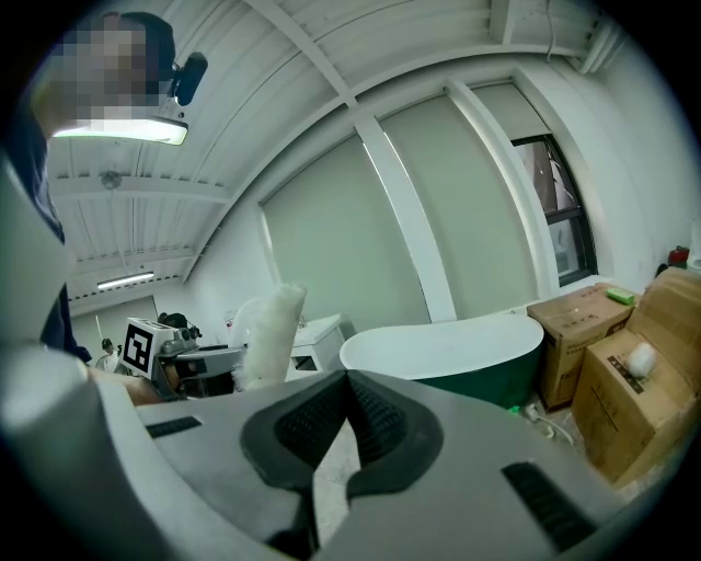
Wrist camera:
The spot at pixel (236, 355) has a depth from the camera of 0.18 metres.
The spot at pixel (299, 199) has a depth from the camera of 1.66 metres.
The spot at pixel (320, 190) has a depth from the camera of 1.55 metres.
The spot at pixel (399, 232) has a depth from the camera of 1.33 metres.
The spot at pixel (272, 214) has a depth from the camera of 1.84 metres.
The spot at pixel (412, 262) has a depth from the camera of 1.33 metres.
